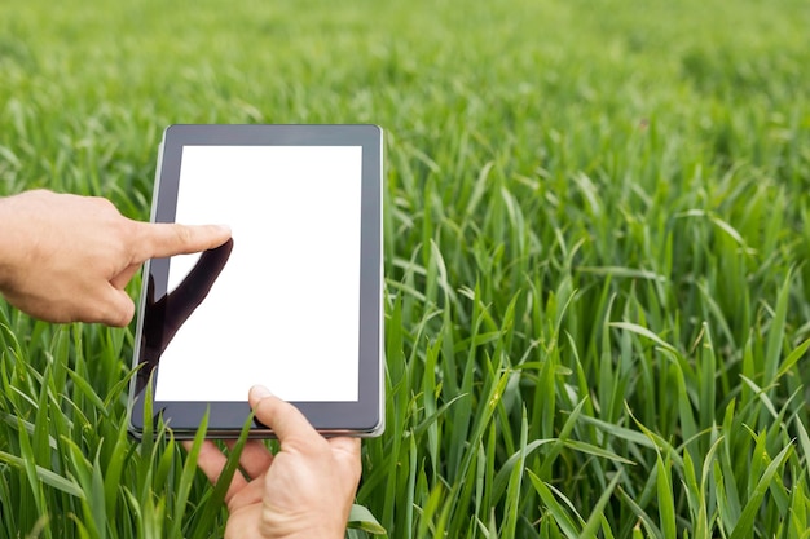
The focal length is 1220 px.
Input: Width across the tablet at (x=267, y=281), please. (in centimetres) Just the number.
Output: 15.9
